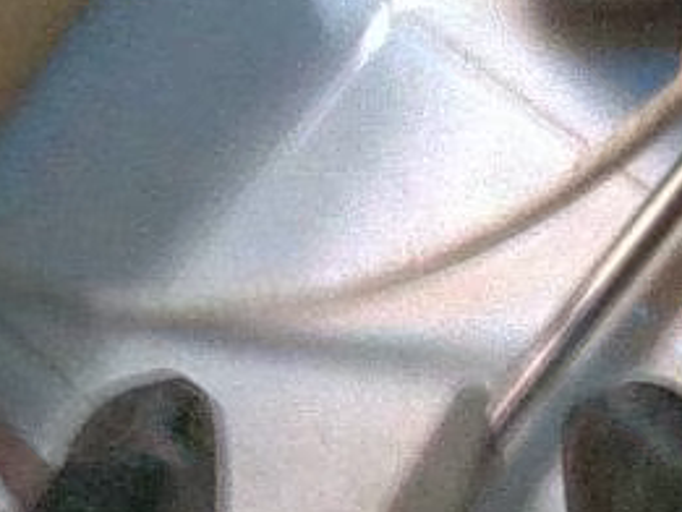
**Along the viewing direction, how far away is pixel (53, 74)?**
529 millimeters

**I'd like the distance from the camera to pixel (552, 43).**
492 millimeters

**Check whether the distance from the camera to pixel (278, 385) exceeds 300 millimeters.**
Yes

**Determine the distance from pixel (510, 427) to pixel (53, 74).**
283 millimeters

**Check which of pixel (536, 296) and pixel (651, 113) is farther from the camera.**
Pixel (536, 296)

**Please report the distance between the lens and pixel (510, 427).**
443 millimeters

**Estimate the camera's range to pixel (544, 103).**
487 millimeters

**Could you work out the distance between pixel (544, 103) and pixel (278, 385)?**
176 millimeters

